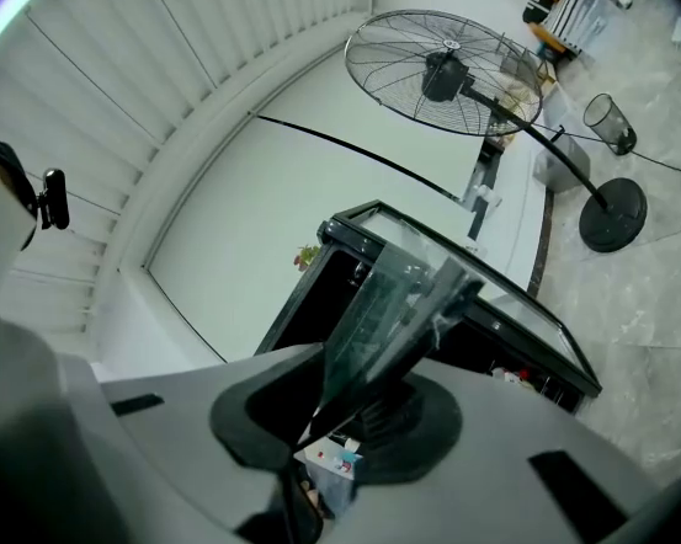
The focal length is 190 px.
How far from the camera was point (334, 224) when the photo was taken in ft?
1.205

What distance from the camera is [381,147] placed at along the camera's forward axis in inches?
45.41

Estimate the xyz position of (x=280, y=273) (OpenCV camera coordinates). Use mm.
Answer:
(-370, 14, 1108)

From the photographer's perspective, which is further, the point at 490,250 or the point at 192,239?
the point at 192,239

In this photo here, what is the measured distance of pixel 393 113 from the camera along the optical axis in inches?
46.28

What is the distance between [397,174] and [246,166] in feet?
3.754

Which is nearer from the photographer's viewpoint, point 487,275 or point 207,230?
point 487,275

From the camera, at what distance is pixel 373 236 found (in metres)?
0.351

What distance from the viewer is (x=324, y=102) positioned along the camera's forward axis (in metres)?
1.252

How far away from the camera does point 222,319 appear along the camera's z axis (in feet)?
3.683

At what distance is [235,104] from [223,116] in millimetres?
169

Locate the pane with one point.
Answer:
(390, 298)

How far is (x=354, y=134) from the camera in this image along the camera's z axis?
1184mm

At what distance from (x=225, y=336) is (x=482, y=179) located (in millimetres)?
2358

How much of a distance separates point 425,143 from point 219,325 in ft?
6.457

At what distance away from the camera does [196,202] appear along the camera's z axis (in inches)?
49.73

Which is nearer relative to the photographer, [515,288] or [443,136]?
[515,288]

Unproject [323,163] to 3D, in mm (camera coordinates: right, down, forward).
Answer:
(-123, -764, 1174)
